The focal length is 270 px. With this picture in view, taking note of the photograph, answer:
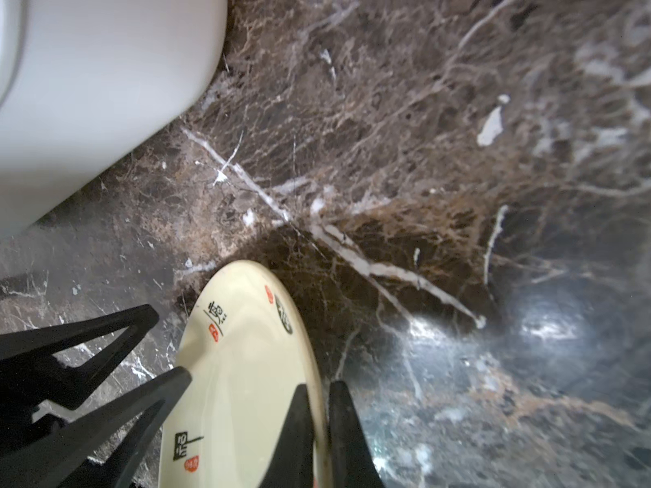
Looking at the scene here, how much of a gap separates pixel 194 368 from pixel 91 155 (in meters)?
0.130

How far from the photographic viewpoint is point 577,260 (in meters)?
0.090

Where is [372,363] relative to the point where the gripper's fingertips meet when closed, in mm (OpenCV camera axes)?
(25, 5, 39)

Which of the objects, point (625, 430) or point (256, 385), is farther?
point (256, 385)

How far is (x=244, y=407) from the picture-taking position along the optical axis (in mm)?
150

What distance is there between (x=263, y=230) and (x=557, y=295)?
0.125 meters

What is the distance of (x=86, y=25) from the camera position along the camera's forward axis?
74 millimetres

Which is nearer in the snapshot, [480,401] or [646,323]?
[646,323]

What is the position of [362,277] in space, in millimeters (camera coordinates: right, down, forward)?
(17, 14, 125)

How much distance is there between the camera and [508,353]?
0.348ft

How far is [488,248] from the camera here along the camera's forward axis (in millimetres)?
101

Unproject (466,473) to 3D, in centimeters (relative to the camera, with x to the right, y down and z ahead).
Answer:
(6.4, 9.8, 12.6)

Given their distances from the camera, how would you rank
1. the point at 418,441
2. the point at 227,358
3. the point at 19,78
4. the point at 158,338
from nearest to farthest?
the point at 19,78, the point at 418,441, the point at 227,358, the point at 158,338

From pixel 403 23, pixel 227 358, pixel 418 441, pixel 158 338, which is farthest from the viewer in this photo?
pixel 158 338

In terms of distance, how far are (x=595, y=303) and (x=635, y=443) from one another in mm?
50

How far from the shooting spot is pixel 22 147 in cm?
10.8

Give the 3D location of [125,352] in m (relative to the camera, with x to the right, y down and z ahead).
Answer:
(-0.138, 0.070, 0.187)

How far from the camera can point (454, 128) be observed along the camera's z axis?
96 millimetres

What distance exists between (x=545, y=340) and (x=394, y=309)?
5.4 cm

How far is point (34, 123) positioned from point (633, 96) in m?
0.189

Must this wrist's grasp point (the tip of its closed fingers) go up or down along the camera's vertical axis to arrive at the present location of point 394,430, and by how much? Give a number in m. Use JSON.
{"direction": "down", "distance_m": 0.038}

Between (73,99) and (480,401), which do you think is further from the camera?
(480,401)

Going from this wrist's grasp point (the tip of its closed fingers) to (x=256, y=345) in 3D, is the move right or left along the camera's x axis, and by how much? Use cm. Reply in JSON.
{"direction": "left", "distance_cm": 3.4}

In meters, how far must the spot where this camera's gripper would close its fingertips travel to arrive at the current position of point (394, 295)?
0.050

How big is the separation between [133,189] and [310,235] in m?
0.138

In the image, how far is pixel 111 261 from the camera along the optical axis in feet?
0.718

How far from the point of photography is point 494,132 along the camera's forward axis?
9.2 cm
